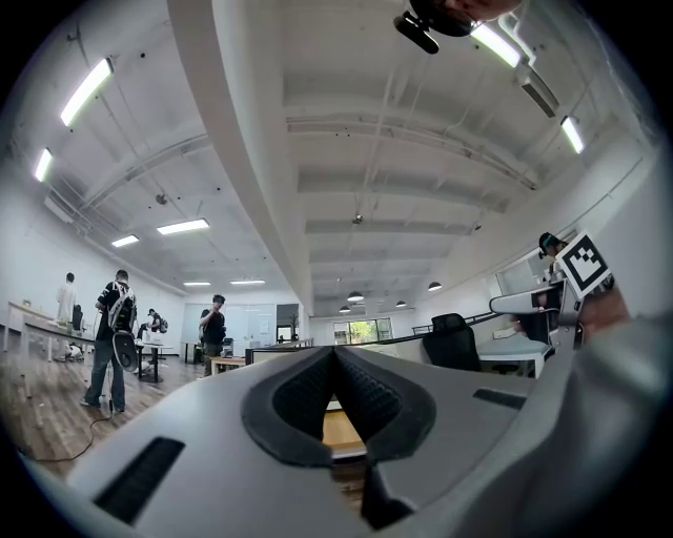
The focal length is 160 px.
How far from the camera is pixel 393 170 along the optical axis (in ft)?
8.327

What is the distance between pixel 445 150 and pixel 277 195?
2.606 metres

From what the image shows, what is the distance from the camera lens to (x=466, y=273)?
4.983 m

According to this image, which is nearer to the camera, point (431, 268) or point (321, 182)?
point (321, 182)

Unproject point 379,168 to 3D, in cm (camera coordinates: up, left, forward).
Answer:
(182.4, -82.7, 249.0)

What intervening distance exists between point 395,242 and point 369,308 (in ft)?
9.945

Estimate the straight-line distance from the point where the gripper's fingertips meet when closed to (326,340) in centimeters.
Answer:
655.1

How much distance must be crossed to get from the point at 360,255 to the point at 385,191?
2.885m

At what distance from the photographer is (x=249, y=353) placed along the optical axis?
114.3cm

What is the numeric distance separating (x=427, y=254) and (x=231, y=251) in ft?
23.151

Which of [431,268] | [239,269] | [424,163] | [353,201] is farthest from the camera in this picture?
[431,268]

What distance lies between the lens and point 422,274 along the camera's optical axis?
6.506 m

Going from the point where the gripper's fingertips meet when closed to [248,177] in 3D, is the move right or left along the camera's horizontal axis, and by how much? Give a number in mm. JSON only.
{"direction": "left", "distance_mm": 608}

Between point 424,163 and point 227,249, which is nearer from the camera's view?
point 424,163

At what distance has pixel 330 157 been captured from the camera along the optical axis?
225.7 cm

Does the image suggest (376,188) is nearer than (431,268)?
Yes

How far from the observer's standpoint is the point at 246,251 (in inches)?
186.50

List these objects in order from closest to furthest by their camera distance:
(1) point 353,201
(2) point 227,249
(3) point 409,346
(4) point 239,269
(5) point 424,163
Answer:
1. (3) point 409,346
2. (5) point 424,163
3. (1) point 353,201
4. (2) point 227,249
5. (4) point 239,269

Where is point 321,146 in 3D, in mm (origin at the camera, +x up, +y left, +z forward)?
(1902, 173, 2065)

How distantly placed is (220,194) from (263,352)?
312.7cm

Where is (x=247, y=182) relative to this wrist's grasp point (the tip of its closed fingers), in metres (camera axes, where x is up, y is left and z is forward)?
(0.707, 0.633, 0.893)

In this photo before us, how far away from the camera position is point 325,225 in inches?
160.51

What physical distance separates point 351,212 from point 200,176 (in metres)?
3.246

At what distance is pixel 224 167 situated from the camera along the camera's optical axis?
855 mm

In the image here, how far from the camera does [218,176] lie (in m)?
2.219

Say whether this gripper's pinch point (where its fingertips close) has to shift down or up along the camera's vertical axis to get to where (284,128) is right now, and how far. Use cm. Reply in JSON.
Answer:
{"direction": "up", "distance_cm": 174.7}

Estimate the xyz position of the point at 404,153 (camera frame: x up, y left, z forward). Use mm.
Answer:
(1968, -1204, 2186)
